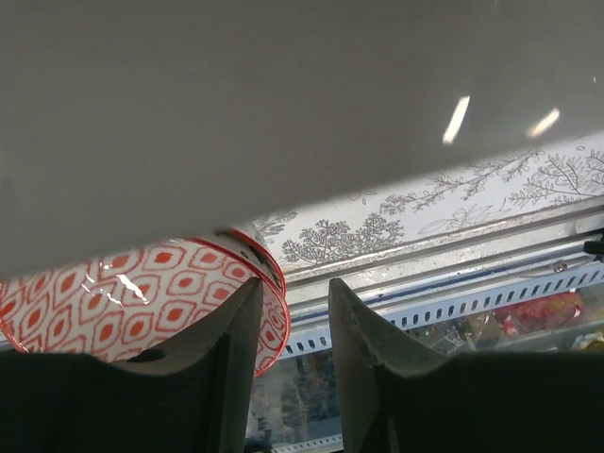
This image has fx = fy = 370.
Question: What's the camera depth reading for the metal rail seen at 424,283?
Answer: Approximately 302mm

Question: What is the depth value of the point at 230,107?
Answer: Approximately 167mm

Question: I'd like to know the distance between the red bowl seen at 123,302 and the metal rail seen at 424,283.
Answer: Approximately 224mm

Question: Which sits in front relative to the camera, the red bowl seen at 123,302 or the point at 62,76?
Answer: The point at 62,76

Question: Depth reading at the point at 91,148?
Answer: Approximately 171mm

Question: Is the point at 341,92 nearer to the camera than the point at 288,369, or the other way round?
Answer: The point at 341,92

Question: I'm checking: the point at 426,214 further than 320mm from the camera?
Answer: Nope

Question: I want to know how far the point at 339,184 is from the point at 230,107.
Answer: Approximately 75mm

